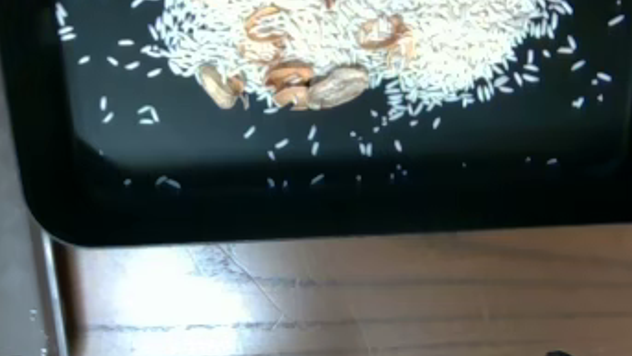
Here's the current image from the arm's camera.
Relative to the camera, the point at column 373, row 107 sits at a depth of 267 millimetres.
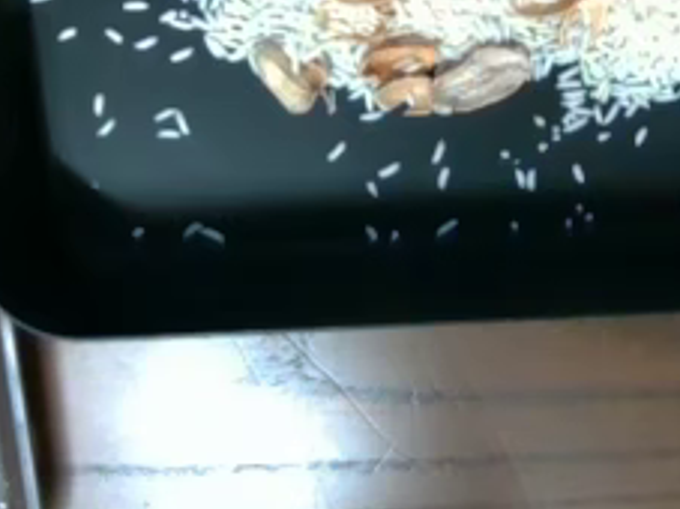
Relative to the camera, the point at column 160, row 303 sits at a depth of 258 millimetres.
